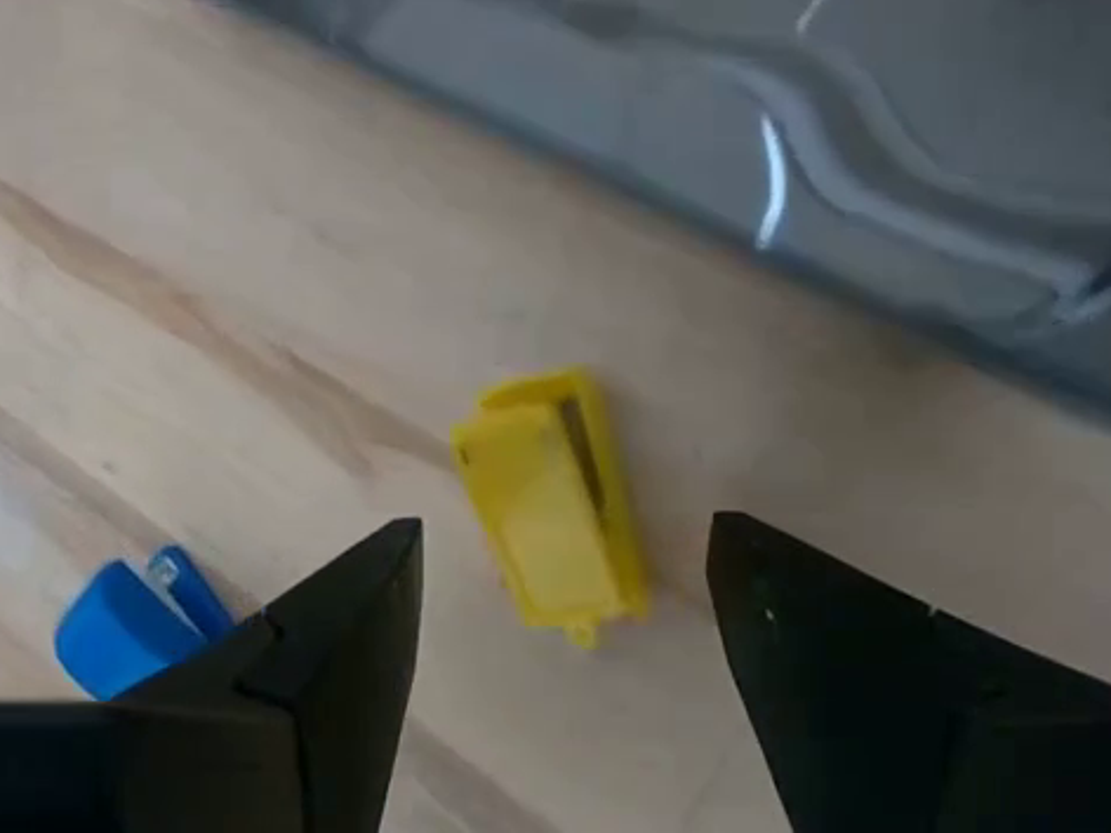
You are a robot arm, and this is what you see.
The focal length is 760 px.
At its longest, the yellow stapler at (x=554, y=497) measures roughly 44 millimeters.
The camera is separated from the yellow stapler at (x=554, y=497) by 104 millimeters.
